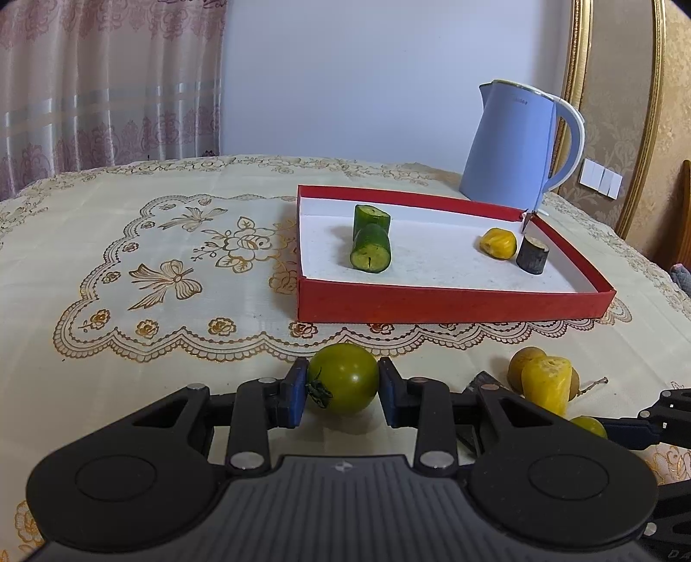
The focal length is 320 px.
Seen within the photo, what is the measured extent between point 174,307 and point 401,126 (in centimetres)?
107.4

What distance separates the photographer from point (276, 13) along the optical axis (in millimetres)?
866

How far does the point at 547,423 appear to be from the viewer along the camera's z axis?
0.067 meters

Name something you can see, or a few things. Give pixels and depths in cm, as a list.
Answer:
- red tray [432, 303]: 21.3 cm
- green tomato [343, 378]: 12.6 cm

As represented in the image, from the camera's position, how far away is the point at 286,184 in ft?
1.443

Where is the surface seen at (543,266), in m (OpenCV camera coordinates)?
(0.224, -0.023, 0.310)

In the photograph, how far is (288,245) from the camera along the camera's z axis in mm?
296

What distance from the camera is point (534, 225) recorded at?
1.251ft

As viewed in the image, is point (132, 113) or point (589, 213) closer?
point (132, 113)

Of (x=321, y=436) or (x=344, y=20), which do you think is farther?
(x=344, y=20)

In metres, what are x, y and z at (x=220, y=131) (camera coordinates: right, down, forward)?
(-0.510, -0.645, 1.164)

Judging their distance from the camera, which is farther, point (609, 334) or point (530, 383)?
point (609, 334)

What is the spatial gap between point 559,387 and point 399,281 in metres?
0.157

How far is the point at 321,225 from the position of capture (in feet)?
1.100

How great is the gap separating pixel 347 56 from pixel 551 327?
3.641 feet

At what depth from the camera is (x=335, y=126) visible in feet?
3.585

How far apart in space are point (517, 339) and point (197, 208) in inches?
14.12

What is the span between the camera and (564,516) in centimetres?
3.6
